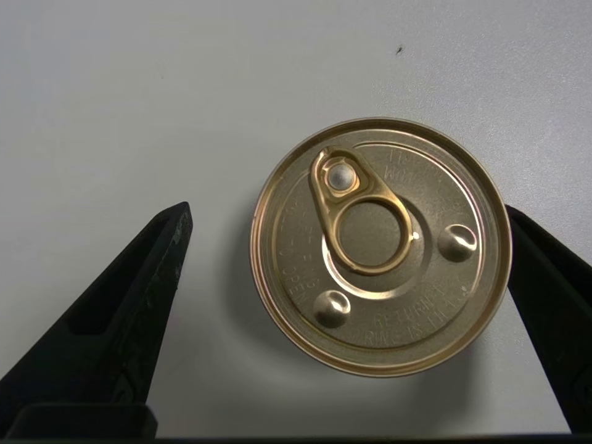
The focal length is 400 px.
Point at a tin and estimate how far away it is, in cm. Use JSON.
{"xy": [379, 238], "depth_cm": 10.5}
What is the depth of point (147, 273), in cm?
8.9
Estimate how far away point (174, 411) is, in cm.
13.8
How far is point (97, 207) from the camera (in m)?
0.148
